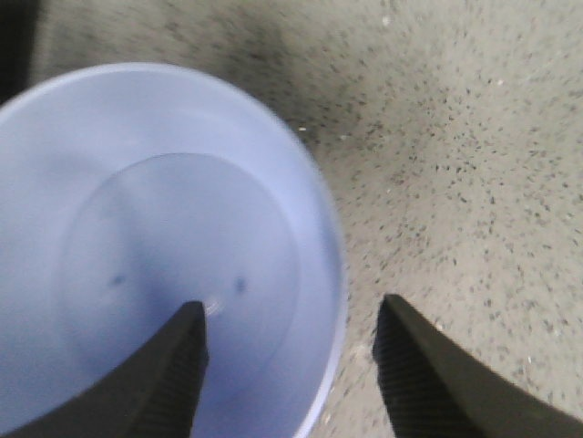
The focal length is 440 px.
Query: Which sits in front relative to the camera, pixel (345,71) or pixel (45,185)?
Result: Pixel (45,185), it seems.
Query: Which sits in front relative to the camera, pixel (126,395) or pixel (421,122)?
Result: Pixel (126,395), it seems.
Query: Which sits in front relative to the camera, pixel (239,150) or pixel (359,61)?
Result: Pixel (239,150), it seems.
